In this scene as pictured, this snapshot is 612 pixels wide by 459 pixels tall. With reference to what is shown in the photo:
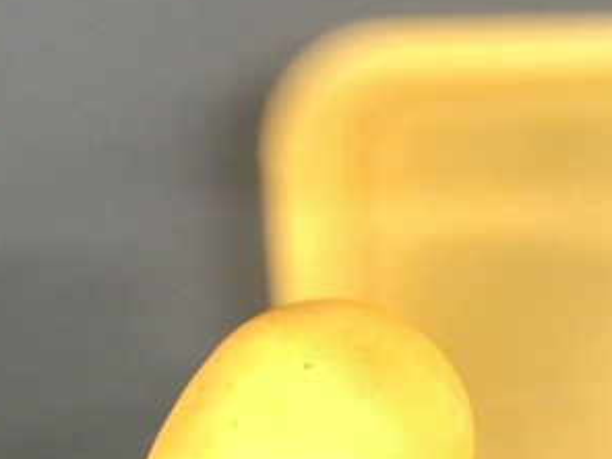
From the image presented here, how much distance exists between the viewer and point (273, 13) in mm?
248

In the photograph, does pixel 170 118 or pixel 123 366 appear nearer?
pixel 170 118

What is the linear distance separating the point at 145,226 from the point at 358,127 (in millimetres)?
76

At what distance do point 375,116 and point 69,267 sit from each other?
11.1 cm

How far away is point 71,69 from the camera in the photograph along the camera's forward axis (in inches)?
9.85

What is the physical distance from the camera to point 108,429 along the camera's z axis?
28.7 cm

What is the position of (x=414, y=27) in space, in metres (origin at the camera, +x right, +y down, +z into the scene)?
(0.034, -0.062, 0.251)

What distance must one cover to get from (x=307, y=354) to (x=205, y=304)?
0.145 meters

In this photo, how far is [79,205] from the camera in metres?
0.262

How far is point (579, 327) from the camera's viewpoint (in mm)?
282

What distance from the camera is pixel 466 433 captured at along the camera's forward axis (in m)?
0.143

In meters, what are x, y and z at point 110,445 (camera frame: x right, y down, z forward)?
(-0.070, 0.078, 0.289)

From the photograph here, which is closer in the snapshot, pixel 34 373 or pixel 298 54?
pixel 298 54

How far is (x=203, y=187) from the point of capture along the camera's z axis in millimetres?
263

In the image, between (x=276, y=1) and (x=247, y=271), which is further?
(x=247, y=271)

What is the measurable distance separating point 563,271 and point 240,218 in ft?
0.371

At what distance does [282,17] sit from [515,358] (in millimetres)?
143

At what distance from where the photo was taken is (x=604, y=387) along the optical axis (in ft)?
0.952

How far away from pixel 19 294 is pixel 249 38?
0.368 feet

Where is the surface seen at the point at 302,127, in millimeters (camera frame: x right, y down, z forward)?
(0, -29, 234)

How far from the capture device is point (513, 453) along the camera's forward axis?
296 mm
